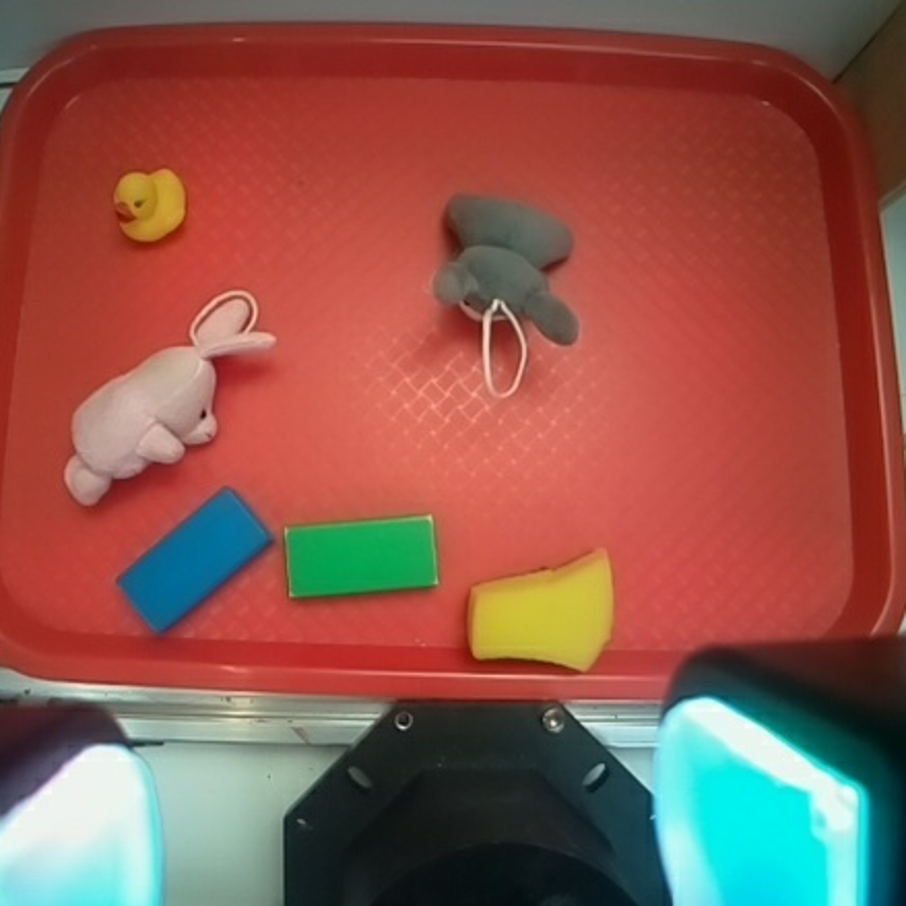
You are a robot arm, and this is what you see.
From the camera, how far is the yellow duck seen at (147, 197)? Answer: 301 millimetres
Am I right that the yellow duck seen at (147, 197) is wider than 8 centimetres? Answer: no
